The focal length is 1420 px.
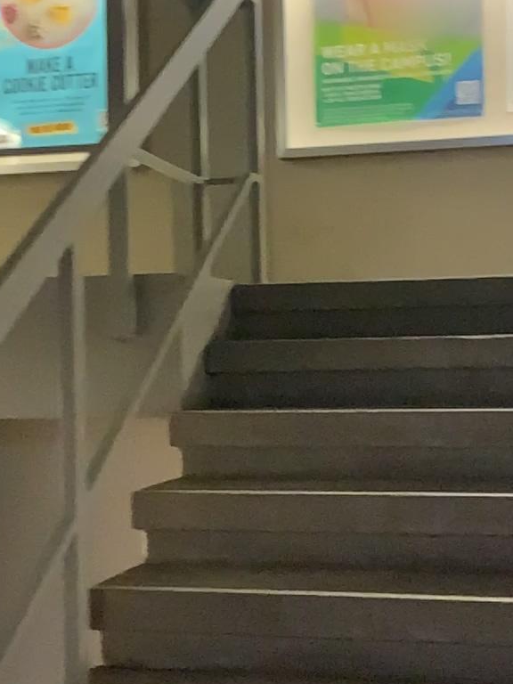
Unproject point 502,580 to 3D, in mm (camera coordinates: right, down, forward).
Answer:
(485, 470, 2830)

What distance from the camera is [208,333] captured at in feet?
12.4

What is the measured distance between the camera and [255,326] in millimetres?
3802

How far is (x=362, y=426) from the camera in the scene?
3.35m

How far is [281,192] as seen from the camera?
4363 mm

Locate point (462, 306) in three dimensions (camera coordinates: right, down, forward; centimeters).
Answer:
(55, -10, 382)

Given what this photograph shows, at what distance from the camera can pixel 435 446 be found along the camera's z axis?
328cm

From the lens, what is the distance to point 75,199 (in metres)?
2.78

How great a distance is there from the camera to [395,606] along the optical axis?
2.76m

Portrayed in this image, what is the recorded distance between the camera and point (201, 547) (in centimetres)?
308

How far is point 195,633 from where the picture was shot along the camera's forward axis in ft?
9.18
